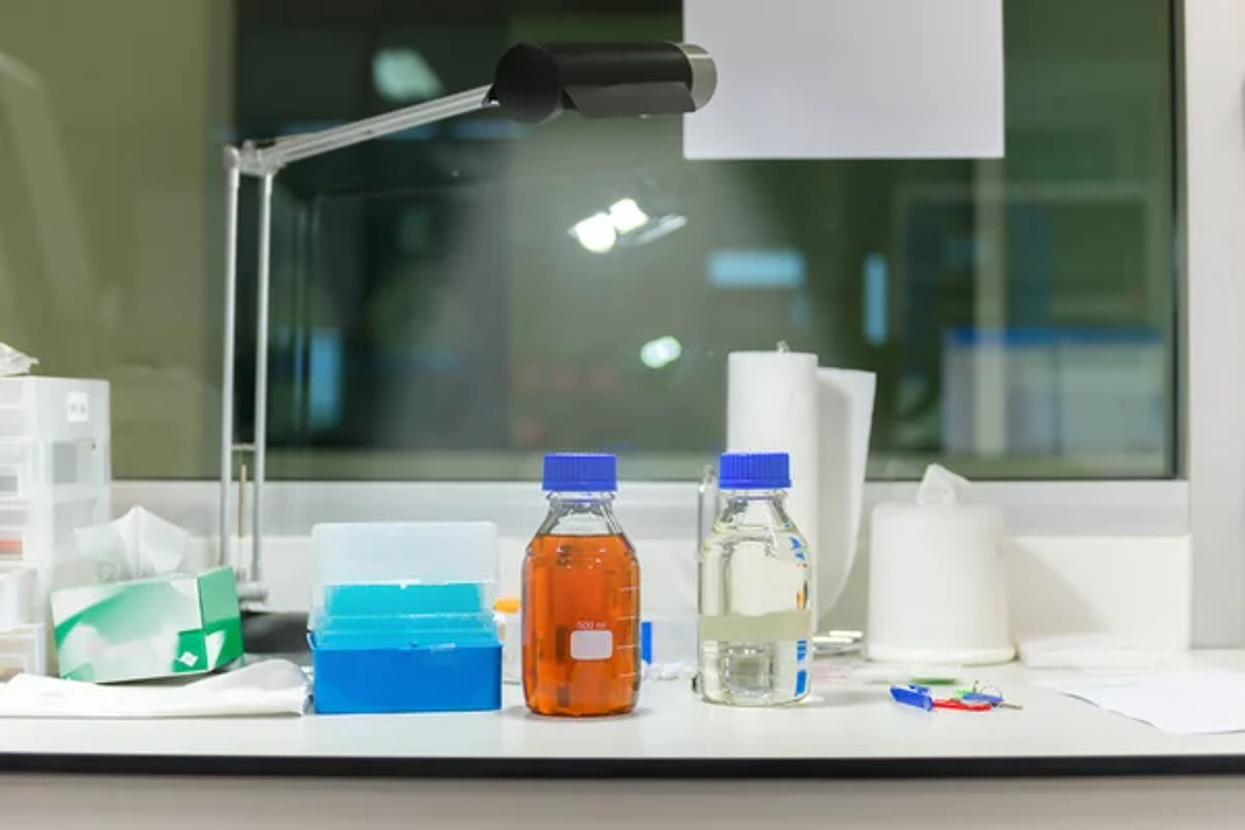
Q1. how far the clear glass bottle seen at [579, 596] from the desk lamp seen at [507, 94]
Use m. Digits only.
A1. 0.39

Q2. What's the camera depth reading for the surface at [781, 262], in m? Digits only.
A2. 2.08

Q3. How far is the surface at [633, 59] from me, looking through this camera, in m? Digits only.
A3. 1.77

Q4. Is the desk lamp nearer the camera than the surface at [127, 463] is?
A4. Yes

